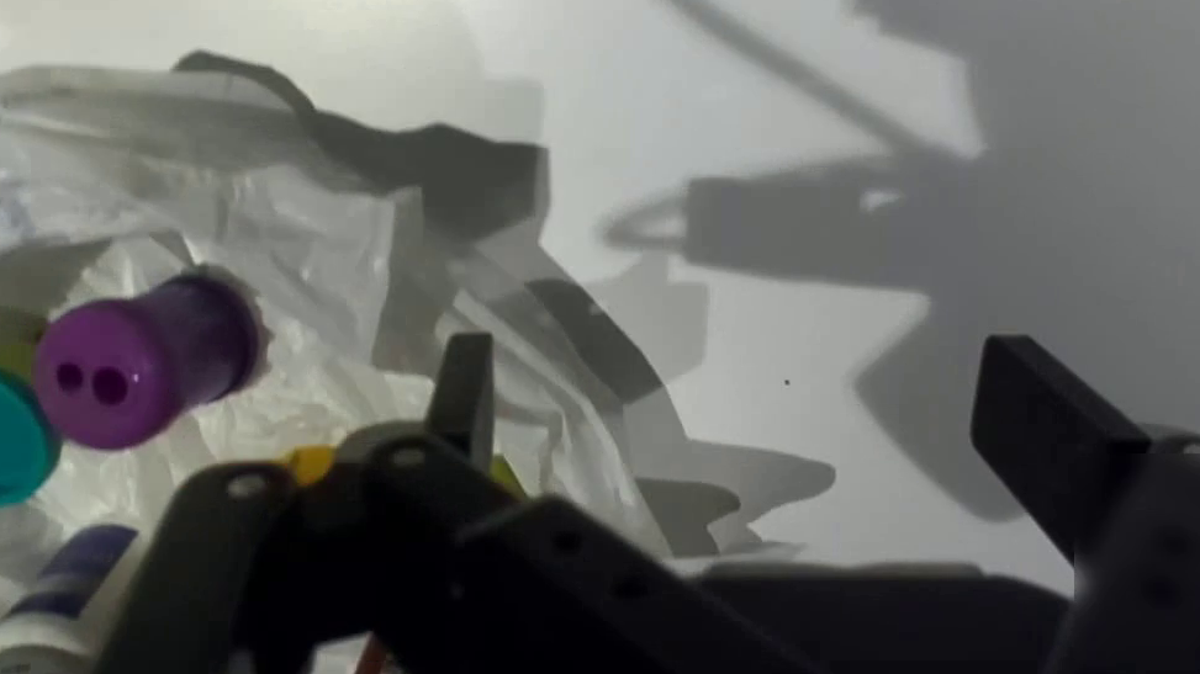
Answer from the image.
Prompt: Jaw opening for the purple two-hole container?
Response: 4.0 cm.

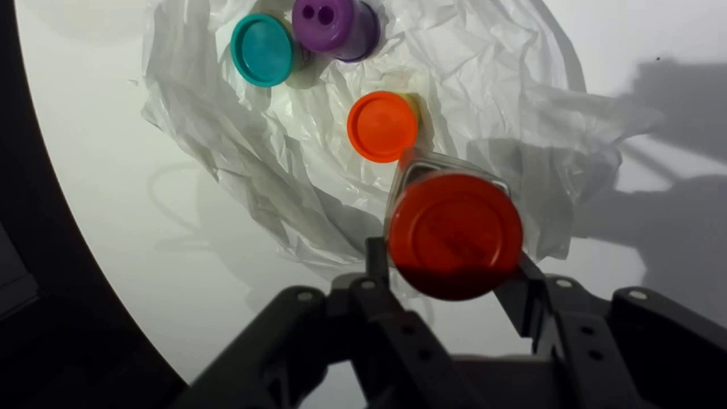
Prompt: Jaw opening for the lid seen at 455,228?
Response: 4.4 cm.

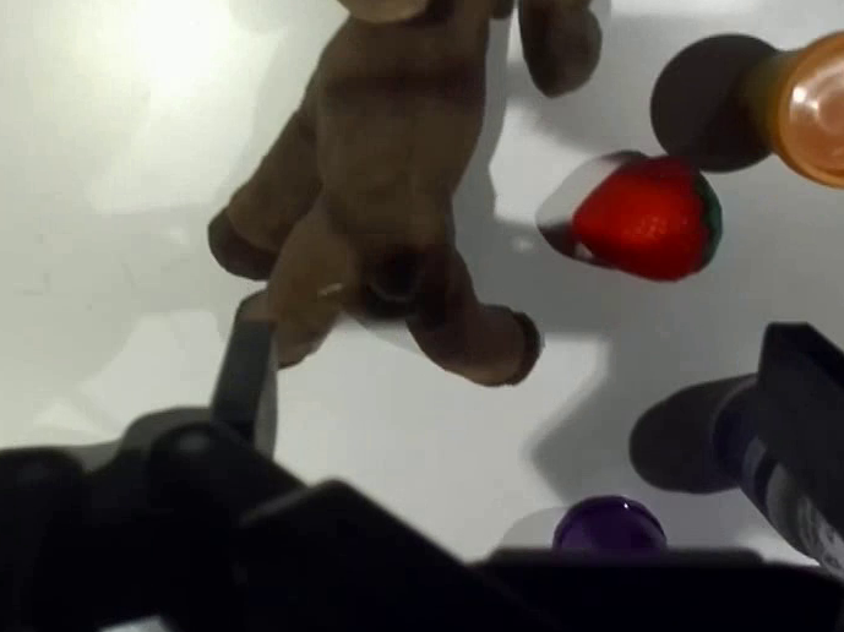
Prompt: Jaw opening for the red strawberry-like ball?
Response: 4.5 cm.

